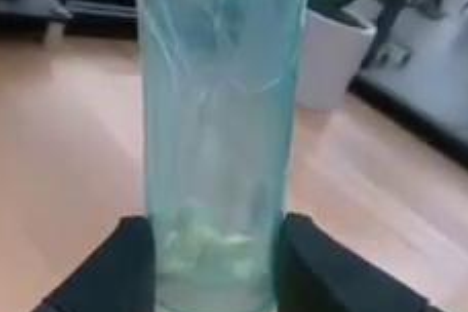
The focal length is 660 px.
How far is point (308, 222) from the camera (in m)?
0.107
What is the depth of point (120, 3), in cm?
60.5
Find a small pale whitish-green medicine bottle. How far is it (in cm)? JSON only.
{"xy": [220, 111], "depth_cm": 9.8}
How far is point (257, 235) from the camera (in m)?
0.103
